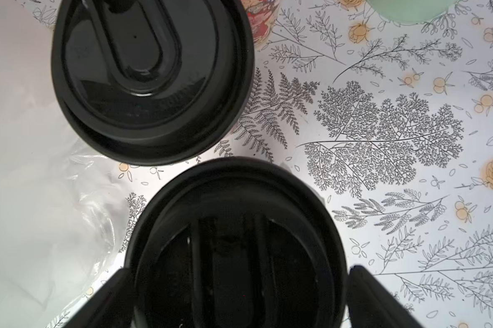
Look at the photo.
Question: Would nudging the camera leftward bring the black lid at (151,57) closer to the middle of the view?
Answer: yes

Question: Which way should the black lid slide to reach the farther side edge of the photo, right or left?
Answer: right

